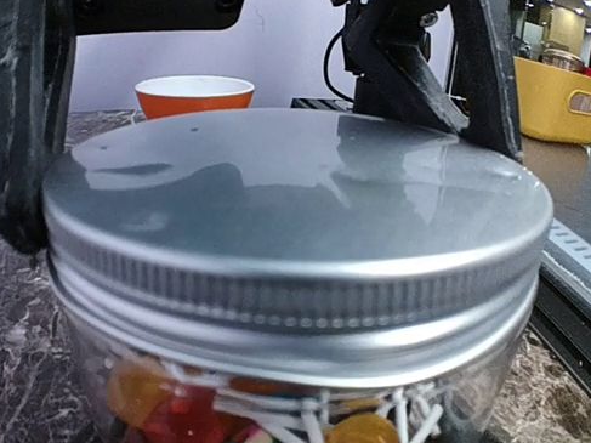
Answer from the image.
In this image, the point at (x=584, y=69) is behind the point at (x=148, y=112) by roughly 20.7 centimeters.
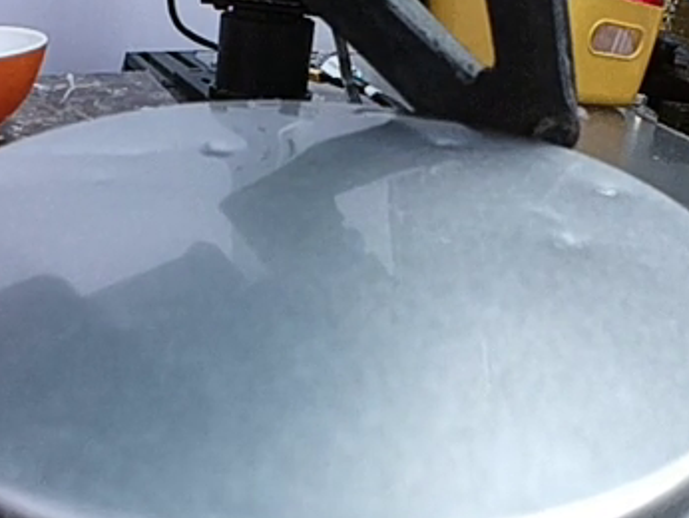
In this image, the point at (x=72, y=26) is behind the point at (x=654, y=226) by roughly 49.4 centimeters.
